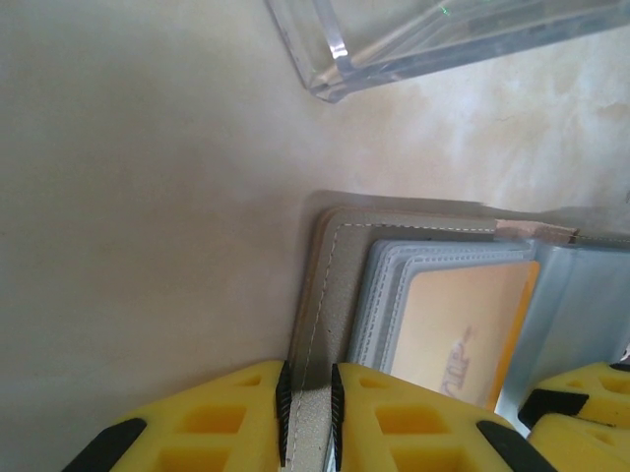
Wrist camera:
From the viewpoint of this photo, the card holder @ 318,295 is 8.7 cm away.
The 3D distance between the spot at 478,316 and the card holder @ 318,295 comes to 5.3 cm.
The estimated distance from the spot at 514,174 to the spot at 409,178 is 4.4 cm.
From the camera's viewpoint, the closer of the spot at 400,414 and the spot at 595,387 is the spot at 400,414.
